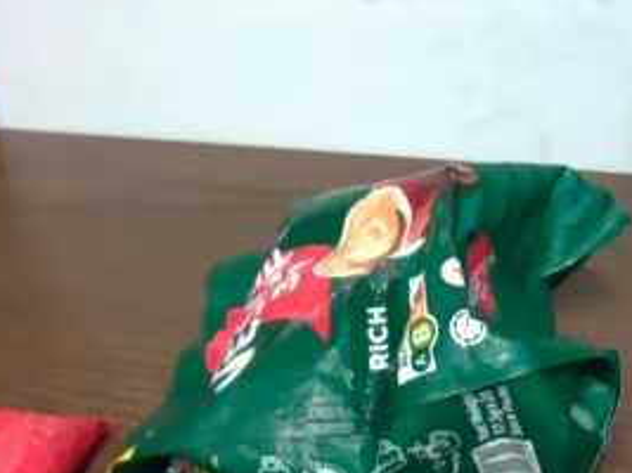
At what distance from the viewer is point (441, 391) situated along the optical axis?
26.0cm

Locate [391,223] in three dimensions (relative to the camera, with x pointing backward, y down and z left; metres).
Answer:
(-0.325, -0.005, -0.033)

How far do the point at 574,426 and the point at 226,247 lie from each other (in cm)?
31.0

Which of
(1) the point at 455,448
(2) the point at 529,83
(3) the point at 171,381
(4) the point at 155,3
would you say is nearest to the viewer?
(1) the point at 455,448

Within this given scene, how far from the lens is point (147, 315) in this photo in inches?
18.38

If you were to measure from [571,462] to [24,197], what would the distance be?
0.492 metres

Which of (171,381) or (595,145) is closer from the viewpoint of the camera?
(171,381)

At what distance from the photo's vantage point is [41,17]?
711 mm

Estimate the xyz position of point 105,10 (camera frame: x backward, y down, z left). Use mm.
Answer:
(-684, -181, 165)

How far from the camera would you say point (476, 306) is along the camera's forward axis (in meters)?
0.278

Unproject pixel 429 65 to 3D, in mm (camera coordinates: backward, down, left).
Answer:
(-602, -132, -90)

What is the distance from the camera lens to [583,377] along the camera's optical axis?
0.278 metres

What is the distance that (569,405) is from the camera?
27.0 cm

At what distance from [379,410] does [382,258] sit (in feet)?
0.219

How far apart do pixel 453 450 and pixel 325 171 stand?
0.394 m

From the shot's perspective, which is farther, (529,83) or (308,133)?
(308,133)

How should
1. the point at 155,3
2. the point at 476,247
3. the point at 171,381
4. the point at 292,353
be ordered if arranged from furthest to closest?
the point at 155,3
the point at 171,381
the point at 476,247
the point at 292,353

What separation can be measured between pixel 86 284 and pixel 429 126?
0.286 metres

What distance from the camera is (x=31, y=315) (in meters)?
0.480

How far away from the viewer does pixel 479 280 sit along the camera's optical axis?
0.301 m

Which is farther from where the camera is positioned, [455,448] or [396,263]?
[396,263]

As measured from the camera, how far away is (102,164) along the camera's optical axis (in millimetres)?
685

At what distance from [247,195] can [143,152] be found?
0.458 ft
